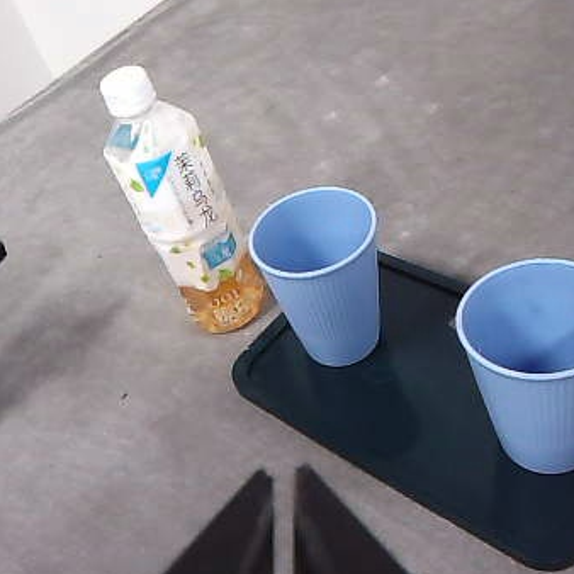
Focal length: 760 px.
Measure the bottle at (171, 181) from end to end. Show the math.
True size ≈ 20.9 cm
Edge pixels: (115, 69), (243, 325)
Apparent size = sqrt((243 - 115)^2 + (325 - 69)^2) = 286 px
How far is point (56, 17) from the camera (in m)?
1.449
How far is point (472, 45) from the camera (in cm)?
77.7
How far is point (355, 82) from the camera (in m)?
0.787
